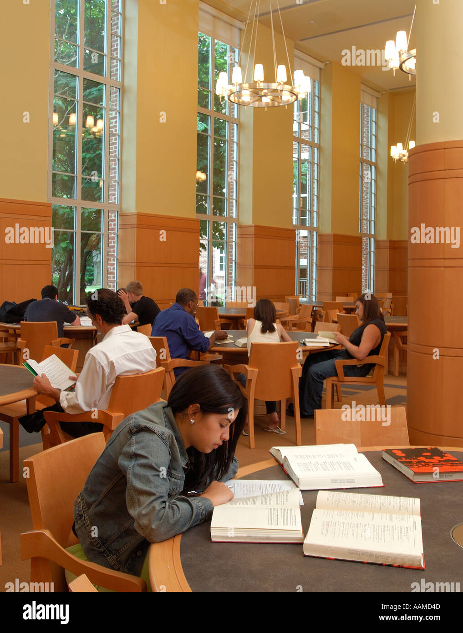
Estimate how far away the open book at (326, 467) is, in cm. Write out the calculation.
Edges: (269, 450), (383, 485)
Actual span ≈ 39.8 cm
Span in pixels = √((383 - 269)² + (485 - 450)²) = 119 px
Focal length ≈ 580 px
Distance = focal length × actual span / span in pixels = 580 × 39.8 / 119 = 194.0 cm
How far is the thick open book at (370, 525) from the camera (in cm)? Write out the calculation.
Edges: (310, 521), (422, 534)
Actual span ≈ 28.7 cm
Span in pixels = √((422 - 310)² + (534 - 521)²) = 113 px
Distance = focal length × actual span / span in pixels = 580 × 28.7 / 113 = 147.3 cm
